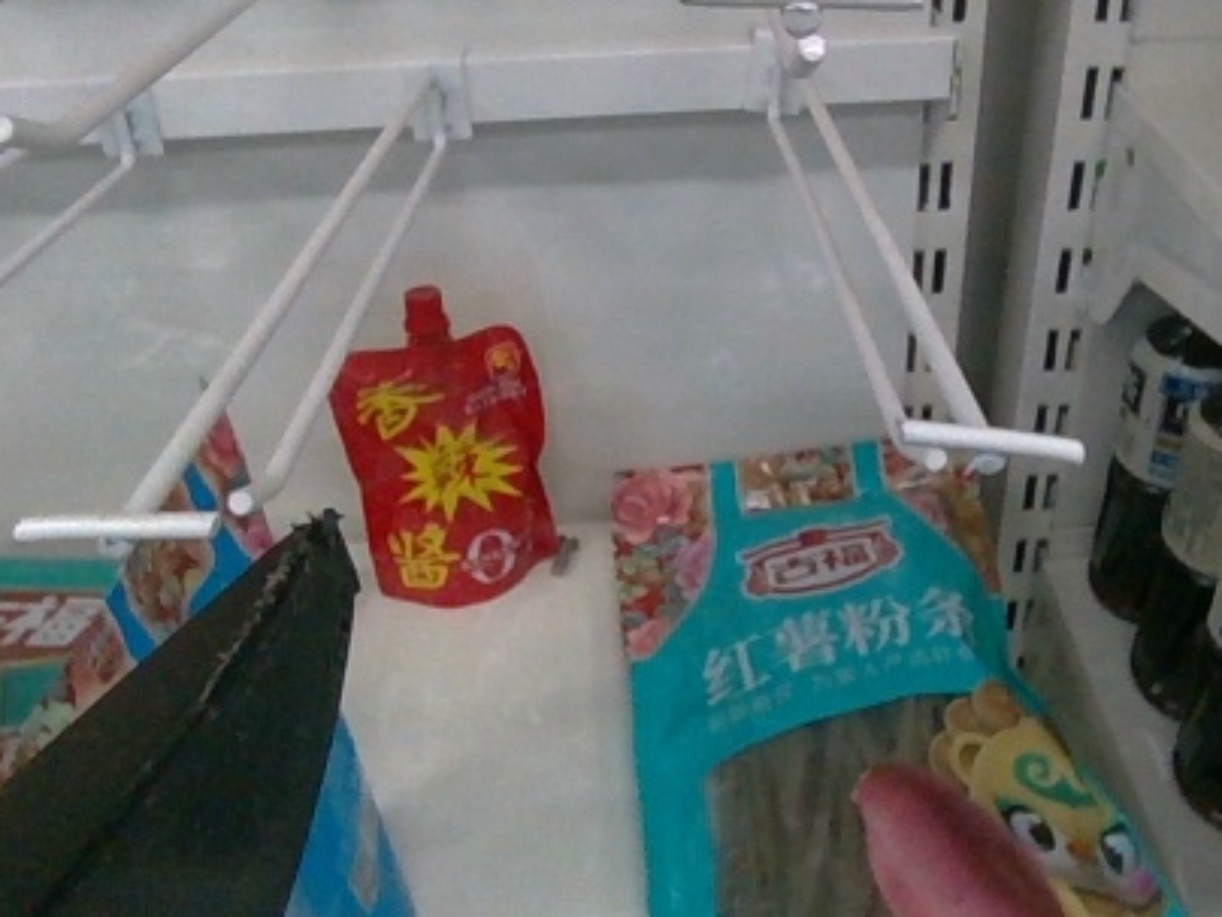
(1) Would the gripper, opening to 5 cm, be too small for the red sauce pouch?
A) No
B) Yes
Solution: B) Yes
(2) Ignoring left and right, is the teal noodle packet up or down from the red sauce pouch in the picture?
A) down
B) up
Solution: A) down
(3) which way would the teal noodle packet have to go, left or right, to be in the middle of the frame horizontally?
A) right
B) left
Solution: B) left
